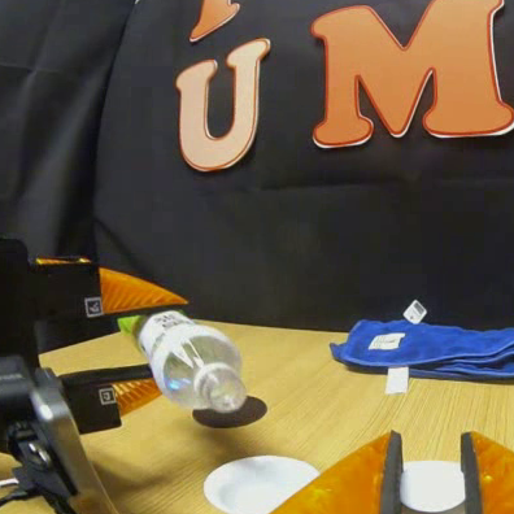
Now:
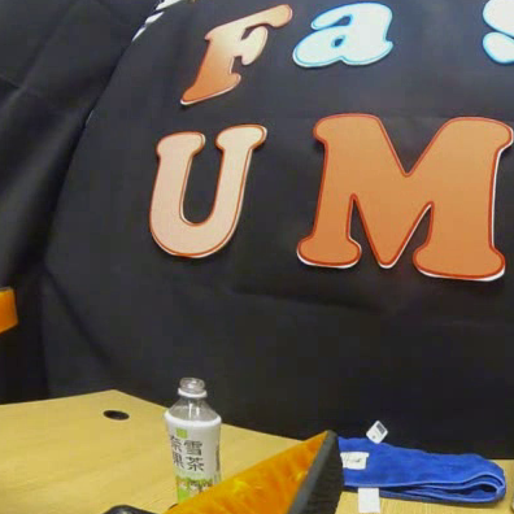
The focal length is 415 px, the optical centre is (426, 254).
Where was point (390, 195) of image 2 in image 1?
[391, 69]
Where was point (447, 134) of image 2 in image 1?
[437, 6]
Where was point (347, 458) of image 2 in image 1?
[382, 341]
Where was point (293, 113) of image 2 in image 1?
[292, 21]
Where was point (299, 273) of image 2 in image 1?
[319, 159]
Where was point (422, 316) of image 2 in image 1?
[444, 179]
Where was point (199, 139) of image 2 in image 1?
[211, 65]
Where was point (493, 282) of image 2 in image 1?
[508, 135]
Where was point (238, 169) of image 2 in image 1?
[250, 80]
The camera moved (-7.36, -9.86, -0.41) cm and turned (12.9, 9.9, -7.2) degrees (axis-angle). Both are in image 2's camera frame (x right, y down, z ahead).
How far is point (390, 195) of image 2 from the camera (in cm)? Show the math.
Same point in image 1: (391, 69)
Lens distortion: too large to triangulate
Depth by eye ~ 69.5 cm
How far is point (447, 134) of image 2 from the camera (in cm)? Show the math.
Same point in image 1: (437, 6)
Lens distortion: too large to triangulate
Depth by eye ~ 69.5 cm
